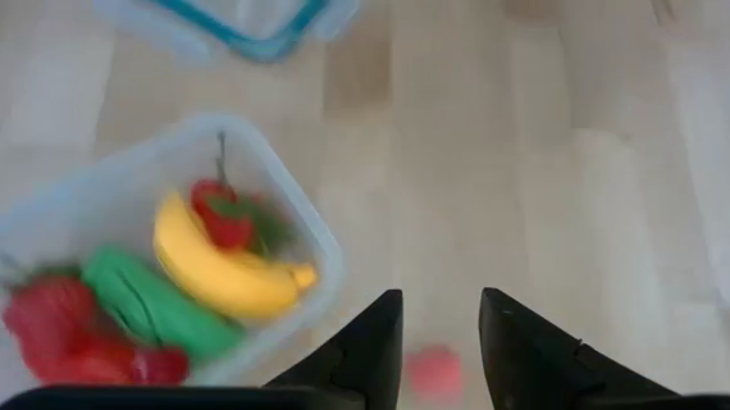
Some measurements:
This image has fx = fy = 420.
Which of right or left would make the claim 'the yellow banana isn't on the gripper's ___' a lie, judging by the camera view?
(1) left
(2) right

1

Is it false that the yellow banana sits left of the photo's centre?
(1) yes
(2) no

2

